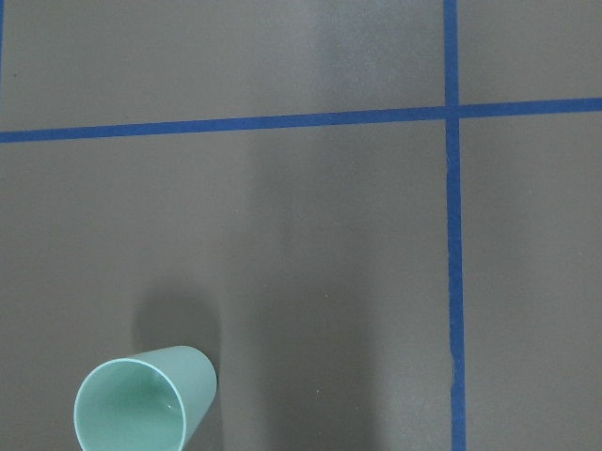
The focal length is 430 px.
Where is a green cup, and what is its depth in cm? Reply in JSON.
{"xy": [145, 401], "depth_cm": 34.4}
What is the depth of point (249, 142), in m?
0.359
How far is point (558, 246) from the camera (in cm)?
31.7
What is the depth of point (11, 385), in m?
0.382
